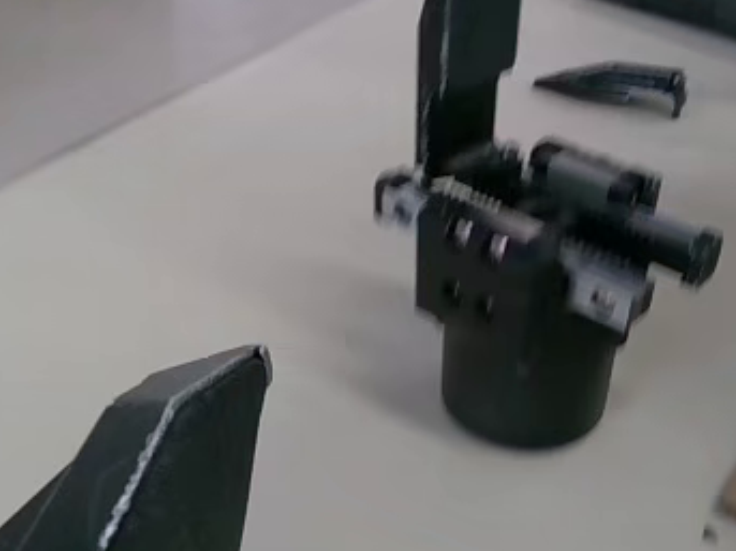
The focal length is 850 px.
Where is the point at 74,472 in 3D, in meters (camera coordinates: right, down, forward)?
(-0.024, 0.016, 0.072)

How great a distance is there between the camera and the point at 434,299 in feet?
0.705

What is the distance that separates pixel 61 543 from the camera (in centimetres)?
6.5

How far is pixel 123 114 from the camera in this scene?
397mm

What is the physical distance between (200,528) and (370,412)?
0.151 metres

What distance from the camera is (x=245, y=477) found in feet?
0.317

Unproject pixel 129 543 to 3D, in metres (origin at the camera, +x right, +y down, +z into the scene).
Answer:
(-0.018, 0.020, 0.067)

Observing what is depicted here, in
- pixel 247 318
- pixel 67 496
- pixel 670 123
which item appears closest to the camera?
pixel 67 496

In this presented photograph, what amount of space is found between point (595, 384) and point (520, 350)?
0.028m

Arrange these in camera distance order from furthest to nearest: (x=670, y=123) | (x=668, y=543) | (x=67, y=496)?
(x=670, y=123) → (x=668, y=543) → (x=67, y=496)

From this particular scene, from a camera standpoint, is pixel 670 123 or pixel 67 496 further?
pixel 670 123

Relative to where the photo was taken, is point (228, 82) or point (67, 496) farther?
point (228, 82)

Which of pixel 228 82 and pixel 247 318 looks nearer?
pixel 247 318

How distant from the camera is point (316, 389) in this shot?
0.238 meters

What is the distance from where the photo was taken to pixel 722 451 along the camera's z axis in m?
0.217

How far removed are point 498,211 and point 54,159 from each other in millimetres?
222

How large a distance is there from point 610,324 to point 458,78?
6.9 cm

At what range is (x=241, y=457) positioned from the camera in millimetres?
94

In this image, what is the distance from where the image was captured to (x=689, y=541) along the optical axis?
0.192 m

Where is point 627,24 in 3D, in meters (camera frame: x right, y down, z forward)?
(0.159, -0.155, 0.516)

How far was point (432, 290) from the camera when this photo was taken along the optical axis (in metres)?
0.214
